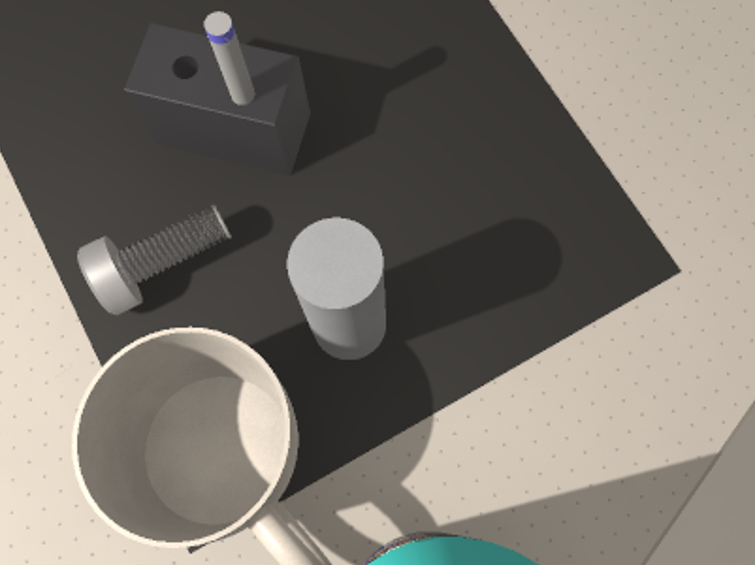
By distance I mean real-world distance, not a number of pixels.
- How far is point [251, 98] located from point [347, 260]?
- 93 millimeters
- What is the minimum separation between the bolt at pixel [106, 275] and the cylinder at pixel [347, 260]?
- 43 millimeters
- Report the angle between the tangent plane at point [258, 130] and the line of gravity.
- 1 deg
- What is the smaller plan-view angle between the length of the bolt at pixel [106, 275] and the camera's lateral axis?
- 28 deg
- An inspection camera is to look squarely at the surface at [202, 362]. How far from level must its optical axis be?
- 8 deg
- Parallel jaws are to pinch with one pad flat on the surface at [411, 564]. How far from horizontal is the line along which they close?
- 25 deg
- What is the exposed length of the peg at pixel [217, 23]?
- 45 millimeters
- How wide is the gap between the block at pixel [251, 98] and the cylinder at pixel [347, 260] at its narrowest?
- 57 millimeters
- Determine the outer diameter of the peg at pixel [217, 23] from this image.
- 9 millimeters
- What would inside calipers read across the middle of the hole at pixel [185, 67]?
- 10 millimeters
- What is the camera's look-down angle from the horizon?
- 73 deg
